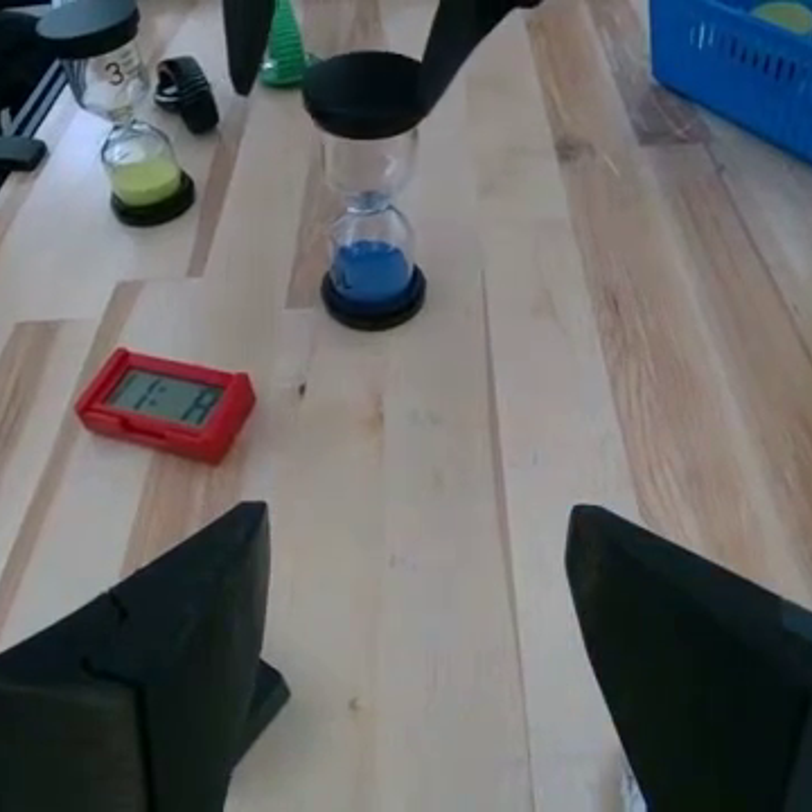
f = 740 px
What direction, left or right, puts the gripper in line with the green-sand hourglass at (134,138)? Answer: left
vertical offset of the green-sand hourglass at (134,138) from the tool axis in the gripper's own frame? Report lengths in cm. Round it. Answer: 6 centimeters up
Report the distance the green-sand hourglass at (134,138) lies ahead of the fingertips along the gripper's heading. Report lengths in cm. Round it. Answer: 30 centimeters
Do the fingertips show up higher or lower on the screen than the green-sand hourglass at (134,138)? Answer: lower
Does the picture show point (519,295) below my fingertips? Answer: no
